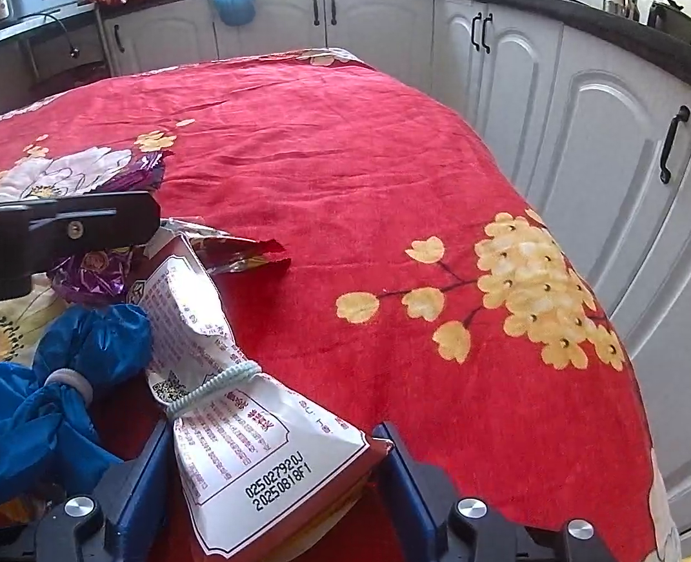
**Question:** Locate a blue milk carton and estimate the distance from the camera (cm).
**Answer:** This photo doesn't show any blue milk carton.

**Question:** Find out if the spot at pixel column 166, row 245 is farther than 20 cm from the camera
Write 1 for yes and 0 for no.
**Answer:** 0

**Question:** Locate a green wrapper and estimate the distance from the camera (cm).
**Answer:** This photo doesn't show any green wrapper.

**Question:** At which pixel can you see a white snack bag, and how far away, in cm?
**Answer:** column 252, row 457, 8.3 cm

